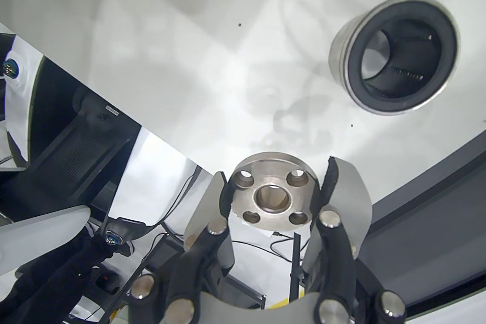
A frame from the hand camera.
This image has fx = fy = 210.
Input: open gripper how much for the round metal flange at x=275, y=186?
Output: 4.7 cm.
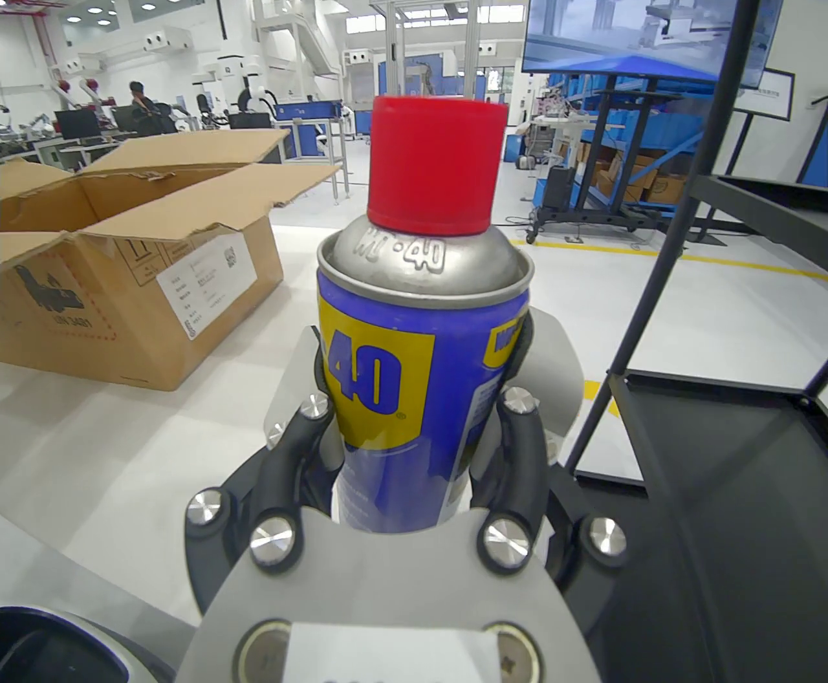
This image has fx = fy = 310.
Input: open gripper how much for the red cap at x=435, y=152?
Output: 3.0 cm.
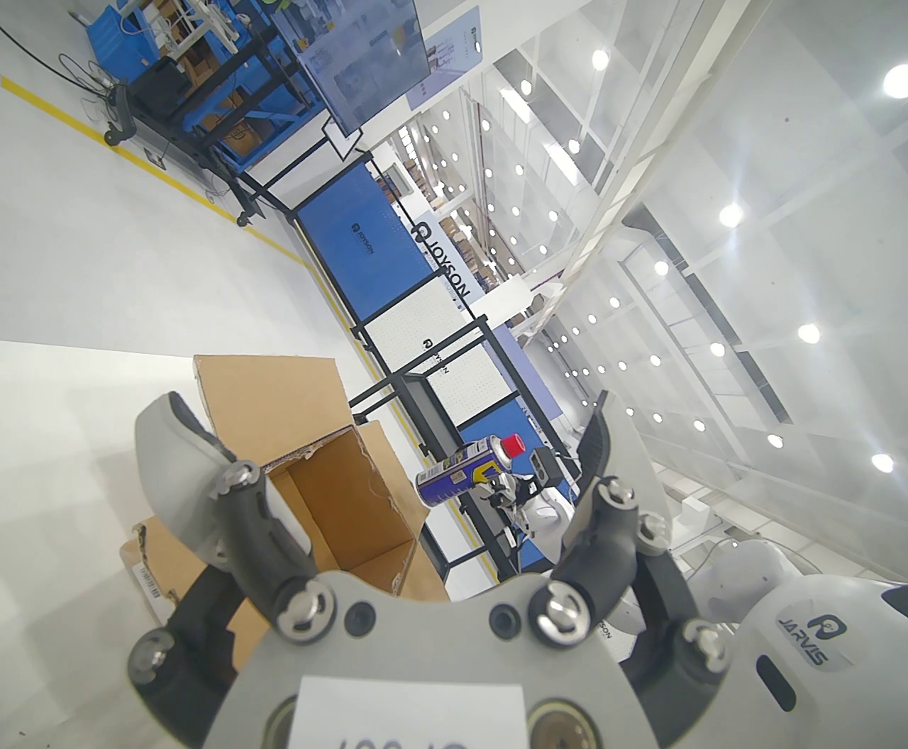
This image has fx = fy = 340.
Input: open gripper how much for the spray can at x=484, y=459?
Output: 6.1 cm.
